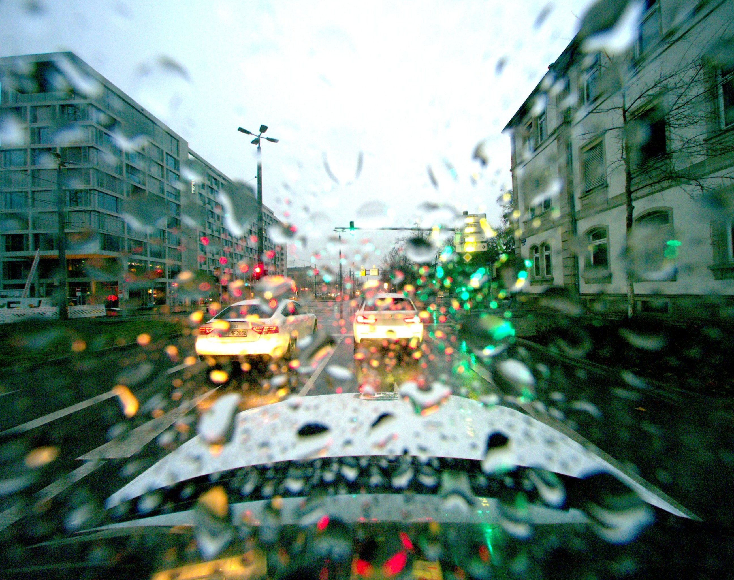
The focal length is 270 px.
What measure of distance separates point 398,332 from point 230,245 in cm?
7875

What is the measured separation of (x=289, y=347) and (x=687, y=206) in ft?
40.2

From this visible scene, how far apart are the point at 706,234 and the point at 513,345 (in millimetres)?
6598

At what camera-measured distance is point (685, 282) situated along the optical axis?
28.1 feet

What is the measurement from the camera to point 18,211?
4018 centimetres

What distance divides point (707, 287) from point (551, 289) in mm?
6923

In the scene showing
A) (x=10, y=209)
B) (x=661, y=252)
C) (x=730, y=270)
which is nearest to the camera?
(x=730, y=270)

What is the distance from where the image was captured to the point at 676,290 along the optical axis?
8.84 m

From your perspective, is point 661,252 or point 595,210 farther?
point 595,210

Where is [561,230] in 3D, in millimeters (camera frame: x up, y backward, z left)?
(2881, -13927, -9604)

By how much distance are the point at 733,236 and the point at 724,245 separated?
0.29 m

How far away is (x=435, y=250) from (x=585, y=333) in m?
11.0

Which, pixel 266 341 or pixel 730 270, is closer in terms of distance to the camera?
pixel 266 341

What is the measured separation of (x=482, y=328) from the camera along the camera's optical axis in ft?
33.3

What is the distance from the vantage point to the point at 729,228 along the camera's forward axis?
300 inches

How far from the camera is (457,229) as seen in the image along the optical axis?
53.5 ft

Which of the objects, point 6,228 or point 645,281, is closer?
point 645,281

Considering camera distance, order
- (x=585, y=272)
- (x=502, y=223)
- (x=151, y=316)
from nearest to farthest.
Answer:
(x=585, y=272) < (x=502, y=223) < (x=151, y=316)

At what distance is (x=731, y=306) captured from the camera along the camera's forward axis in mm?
7547

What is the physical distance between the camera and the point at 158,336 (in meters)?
9.20

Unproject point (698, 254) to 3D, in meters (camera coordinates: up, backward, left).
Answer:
(0.99, -8.18, -9.71)

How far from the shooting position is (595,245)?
41.1 ft

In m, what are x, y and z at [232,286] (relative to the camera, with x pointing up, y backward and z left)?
(0.57, -73.78, 37.45)
